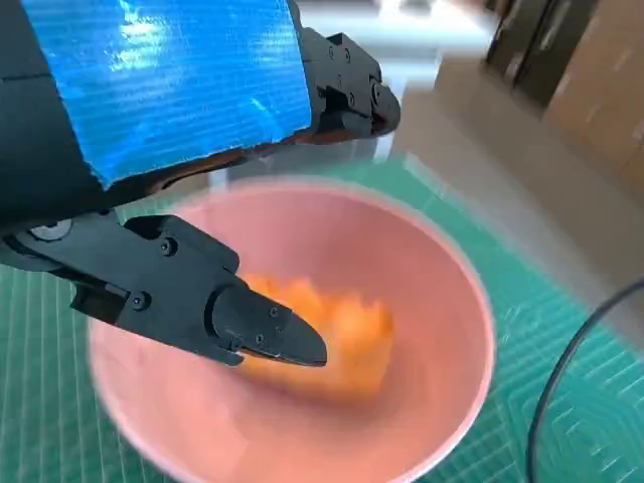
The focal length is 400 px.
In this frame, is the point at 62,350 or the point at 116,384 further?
the point at 62,350

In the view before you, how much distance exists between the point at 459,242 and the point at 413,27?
1.733 feet

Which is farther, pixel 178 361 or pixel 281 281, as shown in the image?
pixel 281 281

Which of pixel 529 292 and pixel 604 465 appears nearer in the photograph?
pixel 604 465

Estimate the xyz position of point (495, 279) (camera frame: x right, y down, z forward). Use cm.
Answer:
(15.1, 3.0, 34.0)

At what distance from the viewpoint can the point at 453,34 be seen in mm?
755

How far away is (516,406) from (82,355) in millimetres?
295

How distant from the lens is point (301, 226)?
0.867 ft

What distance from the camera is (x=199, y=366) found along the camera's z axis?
20.1 cm

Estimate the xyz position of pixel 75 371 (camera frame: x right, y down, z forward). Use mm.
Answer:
(-161, 84, 258)

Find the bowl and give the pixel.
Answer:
(454, 293)

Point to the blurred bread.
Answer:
(342, 326)

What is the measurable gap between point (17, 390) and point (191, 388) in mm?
141

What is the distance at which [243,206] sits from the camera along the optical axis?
0.831ft

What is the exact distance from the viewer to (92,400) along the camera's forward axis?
9.61 inches

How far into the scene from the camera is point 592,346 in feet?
0.993

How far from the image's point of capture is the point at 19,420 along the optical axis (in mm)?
232

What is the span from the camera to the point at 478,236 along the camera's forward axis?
15.11 inches

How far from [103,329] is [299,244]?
134 millimetres
